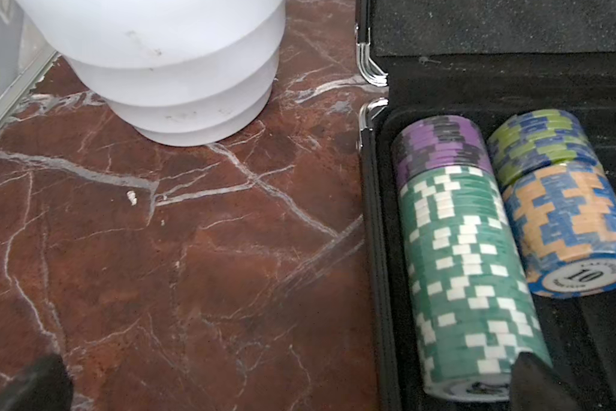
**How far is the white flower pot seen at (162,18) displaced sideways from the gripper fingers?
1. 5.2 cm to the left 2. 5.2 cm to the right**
1. 5.2 cm to the left

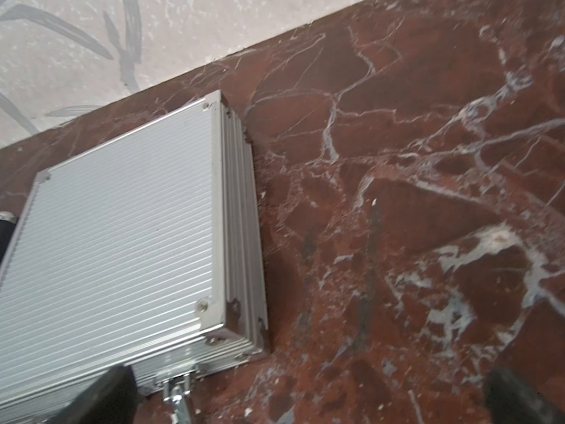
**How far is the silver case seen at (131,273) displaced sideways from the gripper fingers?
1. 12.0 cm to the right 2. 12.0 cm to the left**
2. 12.0 cm to the left

